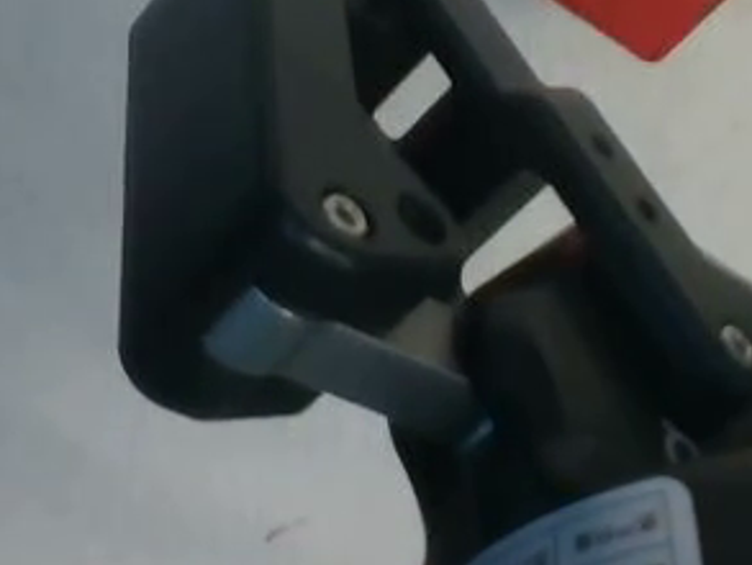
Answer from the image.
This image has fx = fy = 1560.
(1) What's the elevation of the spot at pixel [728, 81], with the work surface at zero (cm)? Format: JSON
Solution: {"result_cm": 0}
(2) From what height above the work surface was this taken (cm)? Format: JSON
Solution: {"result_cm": 32}
